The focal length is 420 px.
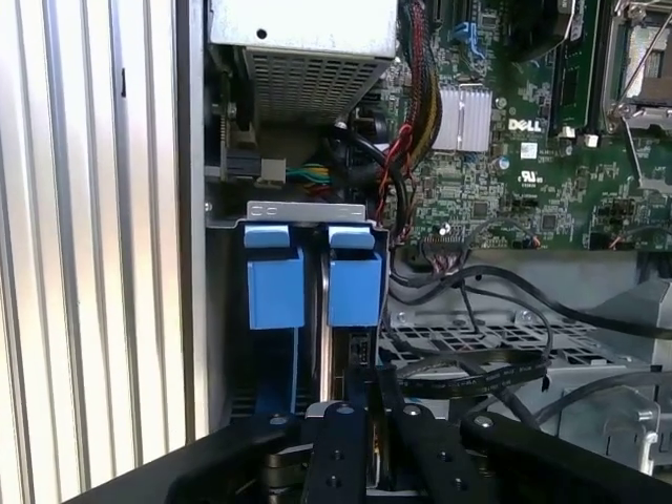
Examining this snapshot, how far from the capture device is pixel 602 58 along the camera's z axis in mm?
301

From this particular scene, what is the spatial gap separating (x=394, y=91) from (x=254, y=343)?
19.9 centimetres

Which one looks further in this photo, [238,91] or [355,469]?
[238,91]

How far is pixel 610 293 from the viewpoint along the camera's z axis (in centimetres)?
34.8

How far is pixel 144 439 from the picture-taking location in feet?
1.02

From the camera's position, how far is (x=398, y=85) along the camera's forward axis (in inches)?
11.15

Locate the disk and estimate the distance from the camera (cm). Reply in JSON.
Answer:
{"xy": [341, 348], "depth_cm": 17.0}

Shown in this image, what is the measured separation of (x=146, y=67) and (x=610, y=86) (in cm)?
33.5

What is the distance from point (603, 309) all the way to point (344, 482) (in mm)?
283

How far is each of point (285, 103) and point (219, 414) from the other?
15.8 centimetres

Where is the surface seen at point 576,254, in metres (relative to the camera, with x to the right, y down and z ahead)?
(0.198, -0.002, 0.339)

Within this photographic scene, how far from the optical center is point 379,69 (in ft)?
0.51

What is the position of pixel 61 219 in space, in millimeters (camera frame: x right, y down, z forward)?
(-186, -26, 280)

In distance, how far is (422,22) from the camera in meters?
0.21

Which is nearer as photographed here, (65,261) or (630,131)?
(65,261)

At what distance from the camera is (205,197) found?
0.460 ft

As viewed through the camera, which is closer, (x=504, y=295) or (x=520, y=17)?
(x=520, y=17)

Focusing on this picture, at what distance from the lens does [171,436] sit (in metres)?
0.31
